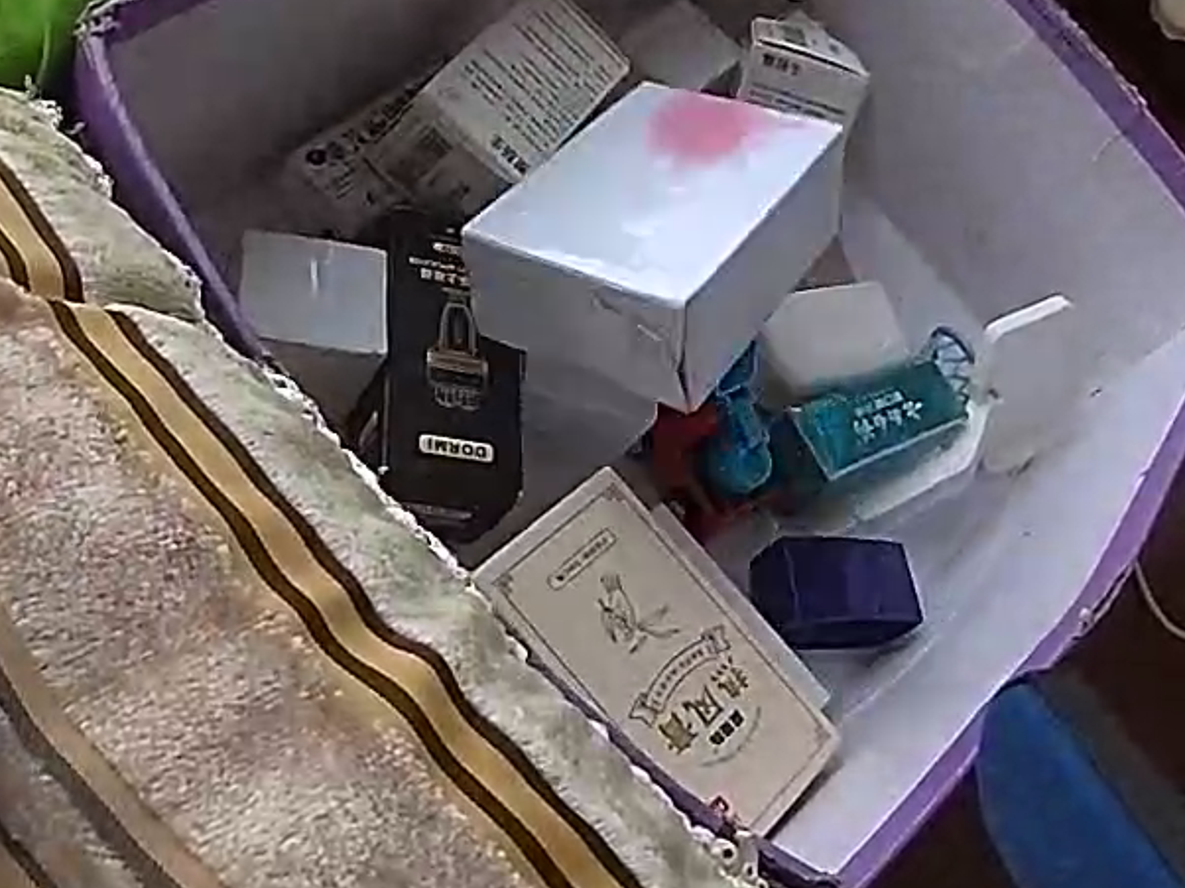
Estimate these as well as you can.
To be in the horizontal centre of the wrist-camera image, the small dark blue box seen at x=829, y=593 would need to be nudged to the left.
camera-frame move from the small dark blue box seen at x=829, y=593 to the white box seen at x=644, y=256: 64 millimetres left, 96 millimetres up and 53 millimetres back
